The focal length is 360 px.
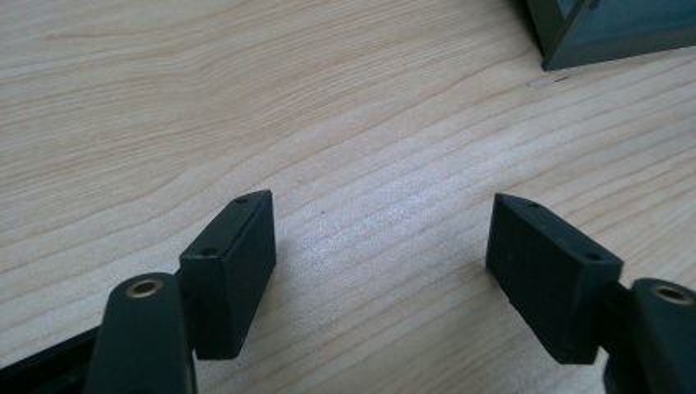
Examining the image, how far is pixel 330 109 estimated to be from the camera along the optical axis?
0.464 ft

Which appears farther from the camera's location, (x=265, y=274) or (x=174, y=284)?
(x=265, y=274)

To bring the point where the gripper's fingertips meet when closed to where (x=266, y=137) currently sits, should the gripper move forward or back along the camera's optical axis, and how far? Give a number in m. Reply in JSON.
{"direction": "forward", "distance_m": 0.021}

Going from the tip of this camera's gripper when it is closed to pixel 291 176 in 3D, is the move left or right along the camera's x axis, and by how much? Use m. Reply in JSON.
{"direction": "left", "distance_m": 0.030}

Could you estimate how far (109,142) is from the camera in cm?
13.1

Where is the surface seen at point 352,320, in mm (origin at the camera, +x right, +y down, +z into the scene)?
(1, 36, 104)

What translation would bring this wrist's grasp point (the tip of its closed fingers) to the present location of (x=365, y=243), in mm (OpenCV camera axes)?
(-4, 8, 2)

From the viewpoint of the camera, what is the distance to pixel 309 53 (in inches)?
6.16

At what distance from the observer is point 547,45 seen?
15.5 centimetres

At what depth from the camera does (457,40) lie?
0.163m

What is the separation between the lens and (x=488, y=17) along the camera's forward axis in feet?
0.565

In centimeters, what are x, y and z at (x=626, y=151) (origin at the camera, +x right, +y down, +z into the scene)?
(10.5, -1.7, 13.3)

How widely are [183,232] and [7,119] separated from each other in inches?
3.51

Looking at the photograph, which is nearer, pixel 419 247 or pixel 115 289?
pixel 115 289

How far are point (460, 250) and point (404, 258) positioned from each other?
0.73 inches

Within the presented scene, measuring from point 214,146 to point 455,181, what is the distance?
0.089m

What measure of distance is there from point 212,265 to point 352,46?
127mm

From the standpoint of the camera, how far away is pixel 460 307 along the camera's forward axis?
4.20 inches

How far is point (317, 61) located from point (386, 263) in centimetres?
9.3

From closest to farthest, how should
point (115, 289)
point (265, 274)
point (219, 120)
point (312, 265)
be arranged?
point (115, 289)
point (265, 274)
point (312, 265)
point (219, 120)

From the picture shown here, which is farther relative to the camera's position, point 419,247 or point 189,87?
point 189,87

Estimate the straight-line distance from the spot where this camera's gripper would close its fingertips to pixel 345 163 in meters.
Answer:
0.028

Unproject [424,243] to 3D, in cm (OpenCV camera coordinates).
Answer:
(2.5, 1.5, 11.6)

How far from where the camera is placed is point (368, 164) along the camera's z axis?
0.424ft

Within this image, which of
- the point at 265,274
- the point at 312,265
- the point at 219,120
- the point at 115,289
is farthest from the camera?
the point at 219,120

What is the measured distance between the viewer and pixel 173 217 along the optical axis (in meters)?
0.117

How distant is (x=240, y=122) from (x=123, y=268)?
0.064 metres
